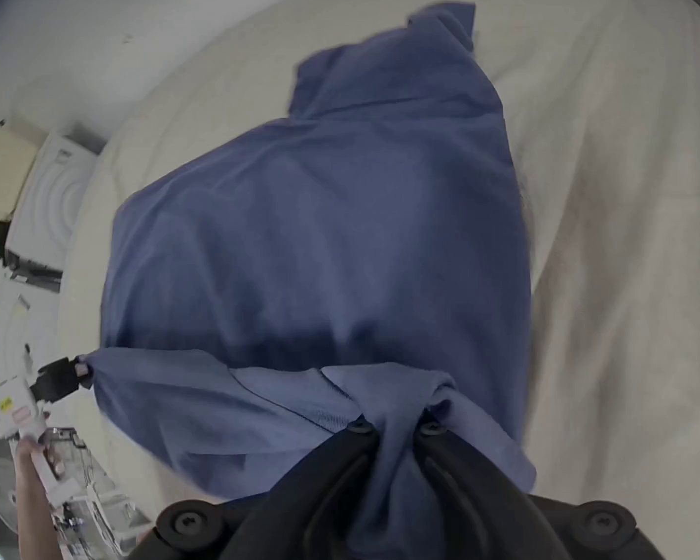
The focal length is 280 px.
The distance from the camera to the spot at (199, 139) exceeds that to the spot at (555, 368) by 205 mm.
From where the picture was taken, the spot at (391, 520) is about 72 mm away.
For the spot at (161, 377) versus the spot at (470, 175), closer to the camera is the spot at (470, 175).
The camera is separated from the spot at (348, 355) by 152 mm.
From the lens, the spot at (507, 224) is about 130 mm away.
